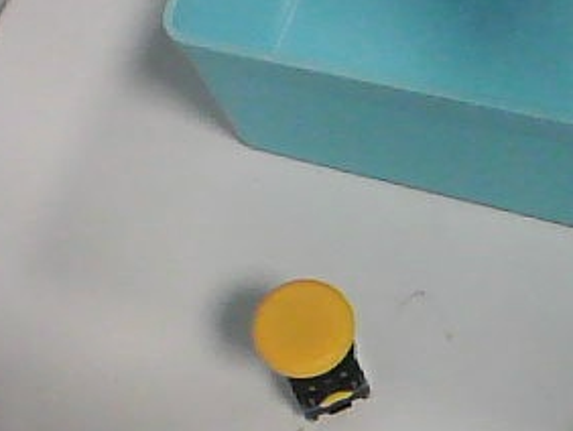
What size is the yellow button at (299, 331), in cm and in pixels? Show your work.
Physical size ≈ 3.7 cm
Edge pixels: (268, 363), (338, 293)
Apparent size = √((338 - 268)² + (363 - 293)²) = 99 px
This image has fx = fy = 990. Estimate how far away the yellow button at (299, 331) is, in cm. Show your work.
Depth = focal length · physical size / apparent size = 990 · 3.7 / 99 = 37.0 cm
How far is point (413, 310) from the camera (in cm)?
43.4
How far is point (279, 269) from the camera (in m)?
0.457
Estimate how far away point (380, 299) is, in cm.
44.0
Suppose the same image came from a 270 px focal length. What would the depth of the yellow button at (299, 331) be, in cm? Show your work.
Depth = focal length · physical size / apparent size = 270 · 3.7 / 99 = 10.1 cm
